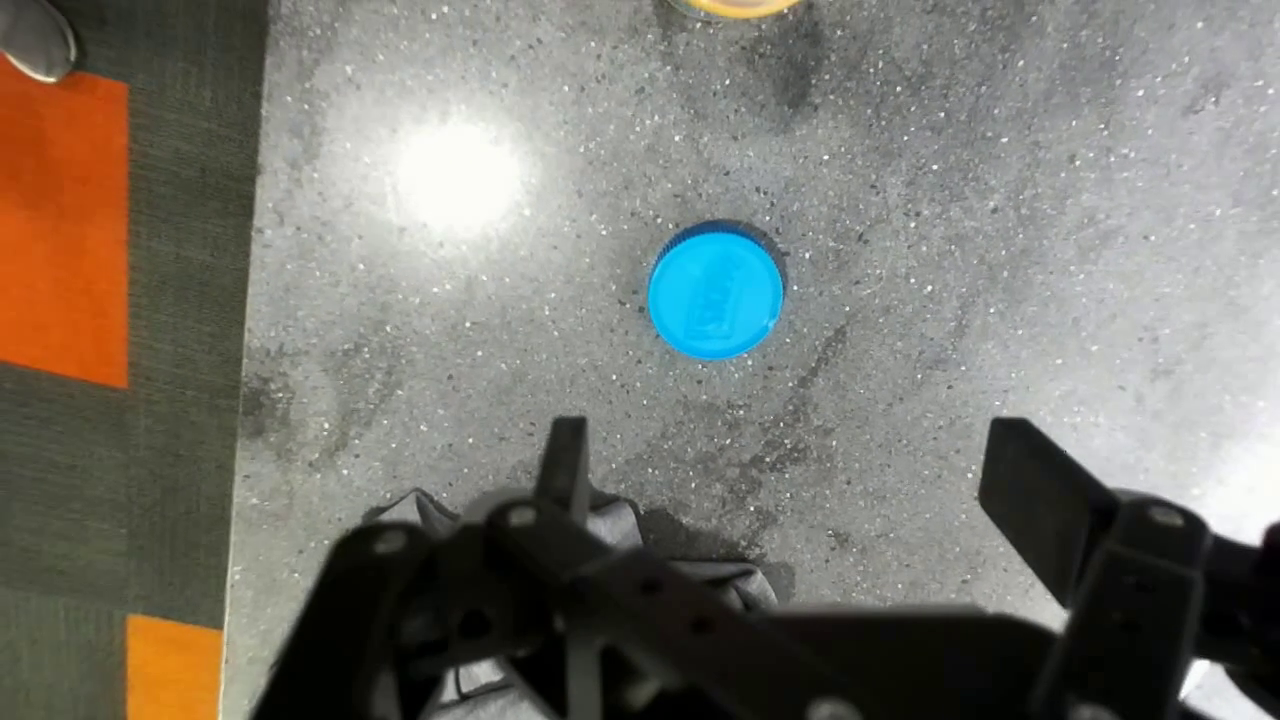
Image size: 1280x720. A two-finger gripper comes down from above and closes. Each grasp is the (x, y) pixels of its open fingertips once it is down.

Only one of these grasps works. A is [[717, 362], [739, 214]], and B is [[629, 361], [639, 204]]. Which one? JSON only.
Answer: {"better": "A", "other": "slips"}

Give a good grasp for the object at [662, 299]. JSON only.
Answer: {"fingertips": [[634, 313], [794, 266]]}

